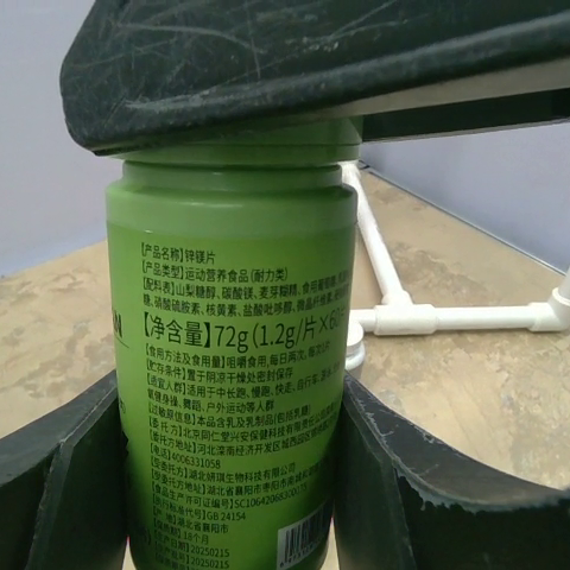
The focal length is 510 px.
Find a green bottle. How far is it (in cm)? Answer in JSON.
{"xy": [230, 208], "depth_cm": 8.0}
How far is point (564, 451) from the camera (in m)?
0.474
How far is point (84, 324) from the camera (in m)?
0.582
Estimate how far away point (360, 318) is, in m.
0.567
